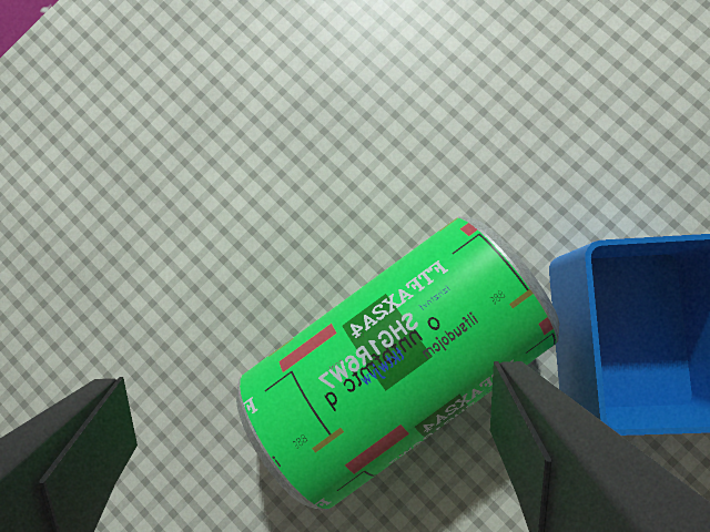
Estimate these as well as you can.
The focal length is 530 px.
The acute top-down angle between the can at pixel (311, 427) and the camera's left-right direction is 36 degrees.
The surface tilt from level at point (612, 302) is 0 degrees.
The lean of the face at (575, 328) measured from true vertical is 0 degrees.
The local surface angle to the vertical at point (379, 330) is 66 degrees.
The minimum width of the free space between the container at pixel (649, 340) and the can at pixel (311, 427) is 0.3 in.
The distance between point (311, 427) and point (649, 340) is 6.4 in.
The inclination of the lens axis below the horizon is 82 degrees.
